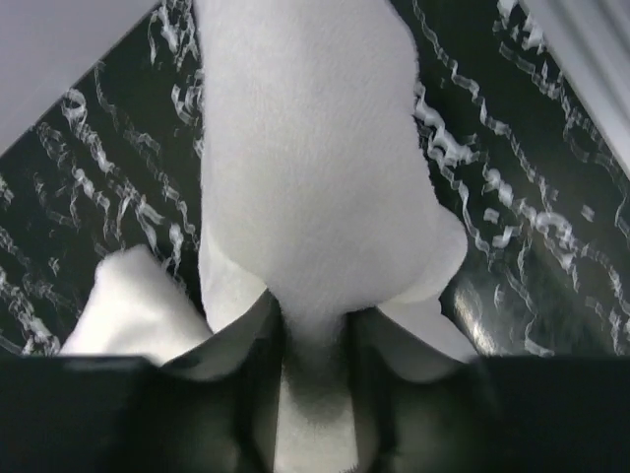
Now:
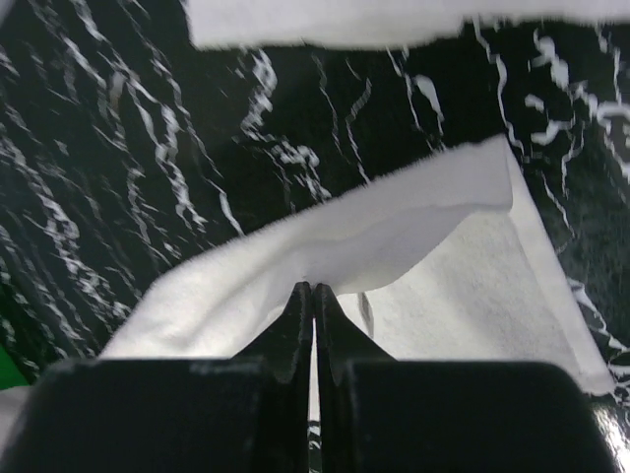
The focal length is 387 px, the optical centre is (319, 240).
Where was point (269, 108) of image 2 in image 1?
hidden
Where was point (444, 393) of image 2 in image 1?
on the gripper
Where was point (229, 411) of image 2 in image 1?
on the gripper
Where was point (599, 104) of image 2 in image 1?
[538, 213]
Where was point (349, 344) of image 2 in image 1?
on the gripper
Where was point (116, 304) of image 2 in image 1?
hidden
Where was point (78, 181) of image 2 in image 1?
[69, 297]
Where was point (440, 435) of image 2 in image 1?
on the gripper
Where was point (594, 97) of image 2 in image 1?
[532, 207]
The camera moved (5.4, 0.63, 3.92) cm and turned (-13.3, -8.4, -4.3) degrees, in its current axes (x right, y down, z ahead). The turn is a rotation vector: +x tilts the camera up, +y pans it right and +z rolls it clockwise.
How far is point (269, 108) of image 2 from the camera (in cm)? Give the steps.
In image 1: hidden, so can't triangulate
Depth by eye ≈ 30.4 cm
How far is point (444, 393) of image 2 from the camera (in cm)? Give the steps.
In image 1: it moves with the camera, so can't triangulate
Depth by eye ≈ 3.2 cm
